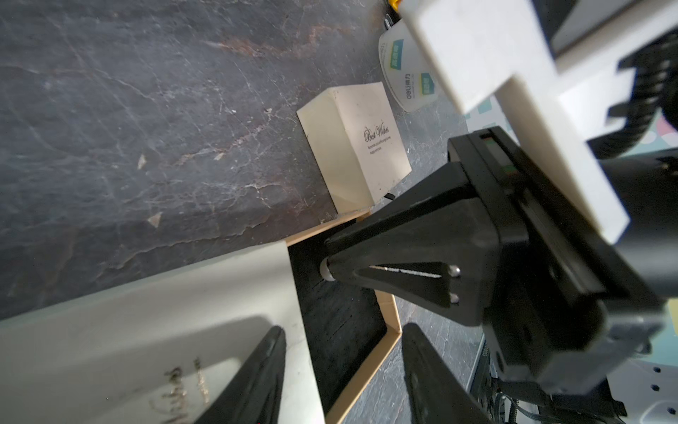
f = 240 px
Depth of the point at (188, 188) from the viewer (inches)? 4.5 in
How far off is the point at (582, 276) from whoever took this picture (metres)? 0.071 m
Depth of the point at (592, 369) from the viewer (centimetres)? 7.6 cm
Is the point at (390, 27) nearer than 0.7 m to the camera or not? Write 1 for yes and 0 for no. 1
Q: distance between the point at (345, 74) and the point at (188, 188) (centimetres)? 18.0 cm
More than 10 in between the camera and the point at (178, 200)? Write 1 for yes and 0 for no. 0
